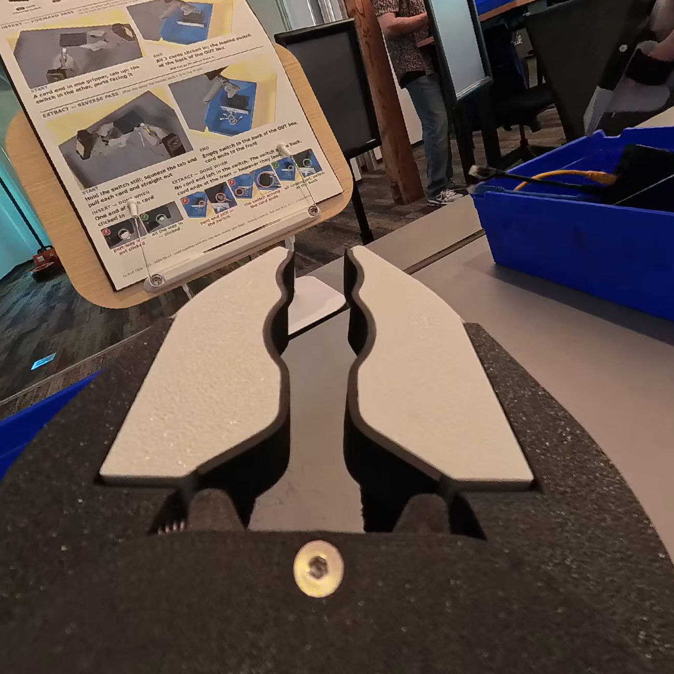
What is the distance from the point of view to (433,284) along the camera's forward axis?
534 millimetres

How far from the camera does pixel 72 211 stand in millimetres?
410

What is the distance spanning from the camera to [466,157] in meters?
1.909

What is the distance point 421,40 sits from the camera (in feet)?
7.521

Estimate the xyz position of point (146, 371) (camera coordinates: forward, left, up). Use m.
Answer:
(0.081, 0.037, -0.005)

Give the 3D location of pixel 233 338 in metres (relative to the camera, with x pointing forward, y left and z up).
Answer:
(0.090, 0.023, 0.001)

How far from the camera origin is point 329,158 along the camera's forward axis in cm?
49.1

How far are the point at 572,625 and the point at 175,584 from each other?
4.4cm

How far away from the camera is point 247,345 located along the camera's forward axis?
8.8 cm

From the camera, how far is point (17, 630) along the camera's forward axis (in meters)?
0.048

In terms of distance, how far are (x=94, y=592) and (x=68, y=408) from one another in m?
0.034

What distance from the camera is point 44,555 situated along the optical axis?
2.24 inches

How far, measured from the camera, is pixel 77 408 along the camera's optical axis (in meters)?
0.074

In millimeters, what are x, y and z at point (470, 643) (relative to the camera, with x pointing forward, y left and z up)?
(50, -14, -31)
